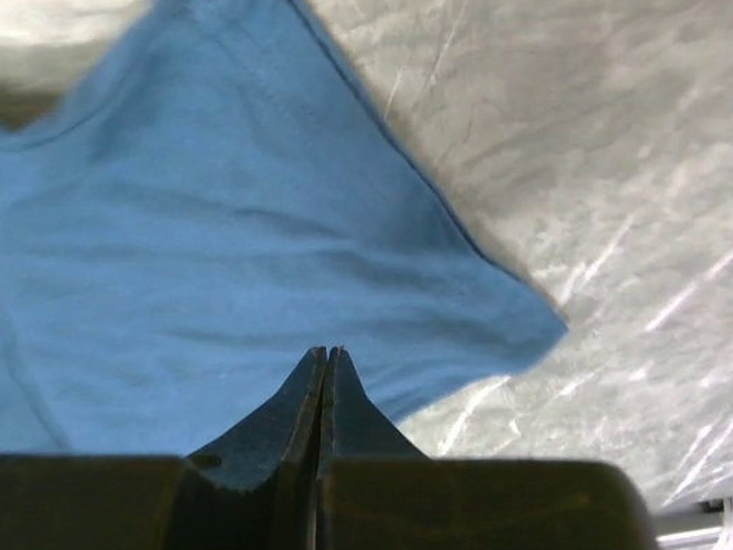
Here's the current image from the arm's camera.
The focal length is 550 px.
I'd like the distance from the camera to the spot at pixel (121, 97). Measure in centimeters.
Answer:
13.6 centimeters.
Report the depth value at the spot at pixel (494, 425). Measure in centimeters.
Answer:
24.4 centimeters.
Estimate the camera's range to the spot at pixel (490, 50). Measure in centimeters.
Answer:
15.1 centimeters.
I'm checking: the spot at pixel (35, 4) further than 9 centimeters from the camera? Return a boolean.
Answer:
True
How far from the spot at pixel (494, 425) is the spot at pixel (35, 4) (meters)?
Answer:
0.222 meters.
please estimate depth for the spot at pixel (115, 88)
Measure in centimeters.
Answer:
13.4 centimeters.
